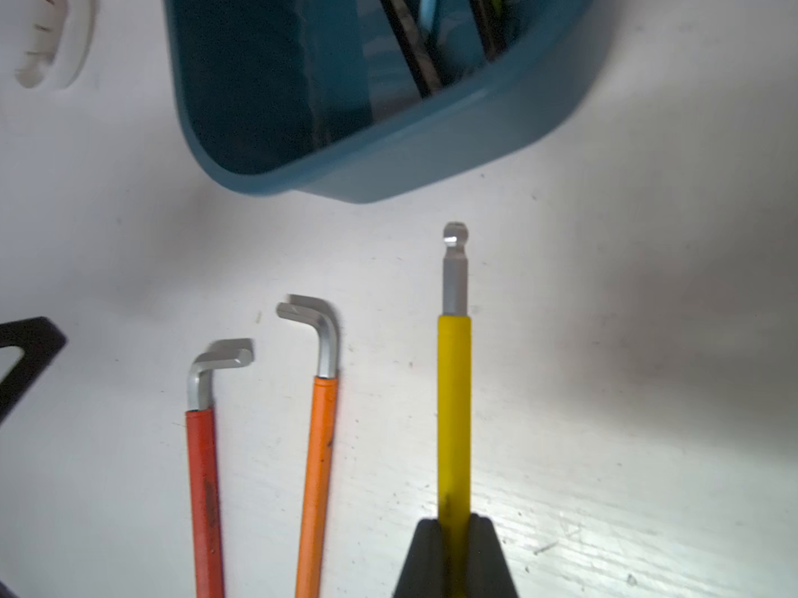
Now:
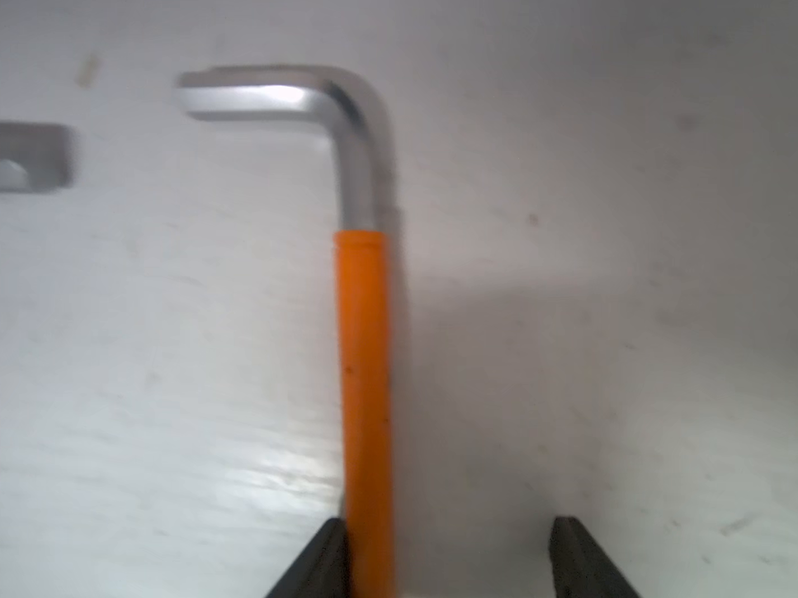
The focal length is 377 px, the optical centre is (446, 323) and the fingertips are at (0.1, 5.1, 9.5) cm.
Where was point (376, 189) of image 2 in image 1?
[334, 356]
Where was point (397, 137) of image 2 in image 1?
[351, 331]
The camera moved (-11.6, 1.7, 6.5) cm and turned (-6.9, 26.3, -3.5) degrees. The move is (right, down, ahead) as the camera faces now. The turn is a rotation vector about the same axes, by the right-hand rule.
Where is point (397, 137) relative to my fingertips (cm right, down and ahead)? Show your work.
Match in image 1: (351, 331)
Lens distortion: small
Corrected for the turn = (351, 331) rotated by (6.9, -26.3, 3.5) degrees = (124, 267)
Disparity in x = 124 - 397 = -273 px
Pixels from centre = 124 - 446 = -322 px
Depth = (focal length · move right - pixels from centre · move ahead) / disparity = (377 · (-11.6) - (-322) · 6.5) / (-273) = (-4373.2 - (-2093)) / (-273) = -2280.2 / (-273) = 8.4 cm
Right of the camera ≈ -1.1 cm
Down from the camera ≈ -3.8 cm
From the fingertips = (right, down, depth) - fingertips = (-1.1, -3.8, 8.4) - (0.1, 5.1, 9.5) = (-1.2, -8.9, -1.1) cm
Between the fingers? no
